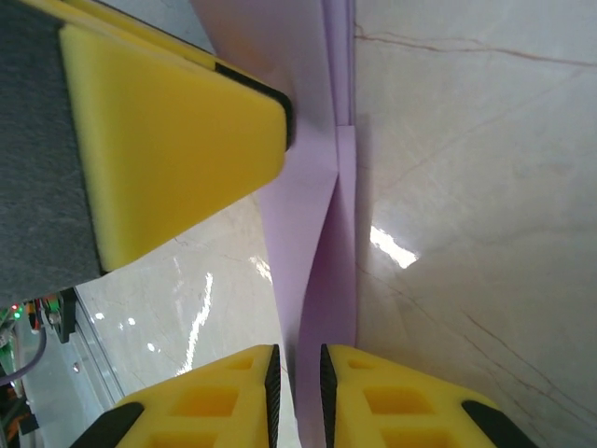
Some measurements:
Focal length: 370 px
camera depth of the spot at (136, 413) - 61 mm
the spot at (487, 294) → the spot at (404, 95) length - 43 mm
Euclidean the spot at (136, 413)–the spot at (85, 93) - 50 mm
